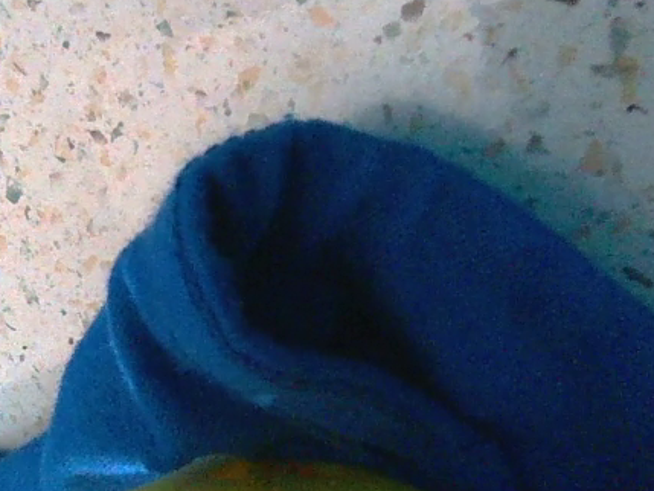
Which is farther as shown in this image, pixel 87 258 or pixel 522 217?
pixel 87 258

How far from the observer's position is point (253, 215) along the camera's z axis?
0.255ft

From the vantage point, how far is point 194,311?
0.075 m

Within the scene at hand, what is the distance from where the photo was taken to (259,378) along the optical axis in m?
0.075

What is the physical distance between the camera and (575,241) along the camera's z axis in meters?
0.072

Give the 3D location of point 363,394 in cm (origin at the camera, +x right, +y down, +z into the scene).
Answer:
(0.4, 1.8, 7.5)

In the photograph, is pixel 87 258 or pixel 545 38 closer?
pixel 545 38

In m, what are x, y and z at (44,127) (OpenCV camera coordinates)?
(-0.046, -0.020, 0.094)

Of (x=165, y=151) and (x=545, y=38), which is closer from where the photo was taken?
(x=545, y=38)

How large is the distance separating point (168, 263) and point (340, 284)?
0.023m

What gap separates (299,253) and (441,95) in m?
0.026

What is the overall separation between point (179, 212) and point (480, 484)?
0.051 meters

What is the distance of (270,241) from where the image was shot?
0.079 meters

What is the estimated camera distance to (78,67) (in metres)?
0.089

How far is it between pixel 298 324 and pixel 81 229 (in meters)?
0.044

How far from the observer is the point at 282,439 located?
0.263 feet

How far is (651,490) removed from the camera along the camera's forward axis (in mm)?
72

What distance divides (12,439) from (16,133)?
0.220 ft

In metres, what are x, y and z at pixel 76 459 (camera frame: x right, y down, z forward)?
(-0.040, 0.035, 0.093)

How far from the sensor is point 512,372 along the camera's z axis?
0.073 metres
